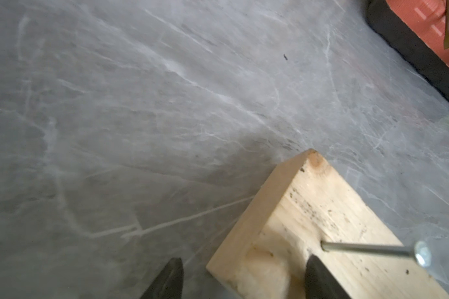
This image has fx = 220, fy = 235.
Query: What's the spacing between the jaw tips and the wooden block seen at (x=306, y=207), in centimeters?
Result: 4.2 cm
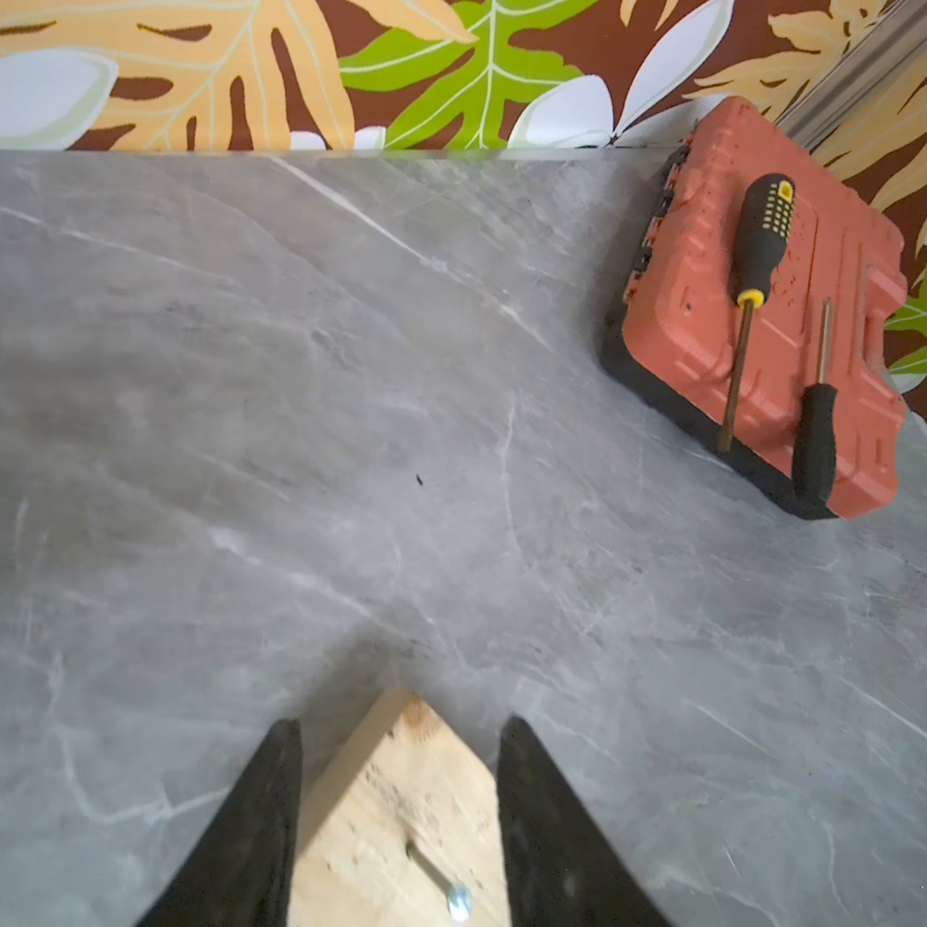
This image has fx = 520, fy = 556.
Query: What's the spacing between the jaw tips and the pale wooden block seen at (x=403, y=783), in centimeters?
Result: 11.3 cm
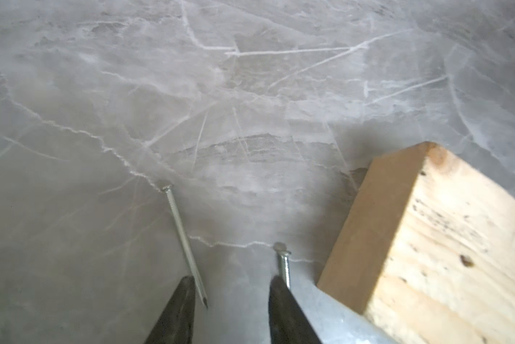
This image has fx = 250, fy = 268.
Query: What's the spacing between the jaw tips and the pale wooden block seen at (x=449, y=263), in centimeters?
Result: 8.9 cm
